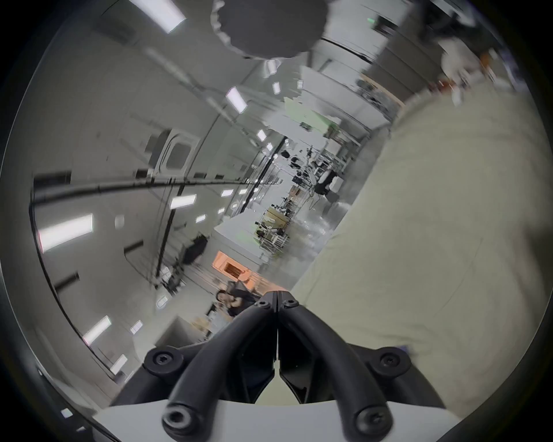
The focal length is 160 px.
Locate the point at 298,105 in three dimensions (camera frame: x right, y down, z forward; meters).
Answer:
(0.504, -2.742, 3.224)

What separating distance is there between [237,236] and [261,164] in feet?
11.722

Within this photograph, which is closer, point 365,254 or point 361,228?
point 365,254

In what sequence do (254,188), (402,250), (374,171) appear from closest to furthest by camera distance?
(402,250)
(374,171)
(254,188)

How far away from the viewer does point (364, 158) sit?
260.3 centimetres

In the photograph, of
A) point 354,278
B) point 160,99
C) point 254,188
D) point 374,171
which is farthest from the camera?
point 254,188

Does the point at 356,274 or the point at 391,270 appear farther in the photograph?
the point at 356,274

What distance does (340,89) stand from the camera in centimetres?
197.7

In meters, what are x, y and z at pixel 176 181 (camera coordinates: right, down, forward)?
(-2.822, -1.113, 3.934)

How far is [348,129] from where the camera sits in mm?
3371

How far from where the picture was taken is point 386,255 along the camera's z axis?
41.4cm

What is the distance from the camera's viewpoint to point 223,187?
7282 millimetres

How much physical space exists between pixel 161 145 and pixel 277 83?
533.6 centimetres

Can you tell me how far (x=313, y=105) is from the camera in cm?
320.3

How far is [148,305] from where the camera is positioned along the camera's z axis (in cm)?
488.0

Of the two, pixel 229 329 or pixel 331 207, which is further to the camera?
pixel 331 207

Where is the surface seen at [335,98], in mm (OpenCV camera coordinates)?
(1101, -2319, 2383)

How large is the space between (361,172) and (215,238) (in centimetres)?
646.1

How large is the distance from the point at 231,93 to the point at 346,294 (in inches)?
180.72

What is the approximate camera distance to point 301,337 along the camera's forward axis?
0.213 ft

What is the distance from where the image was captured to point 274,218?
684.9 cm

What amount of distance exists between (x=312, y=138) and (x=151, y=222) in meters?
6.129

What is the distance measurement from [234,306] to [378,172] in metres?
2.247
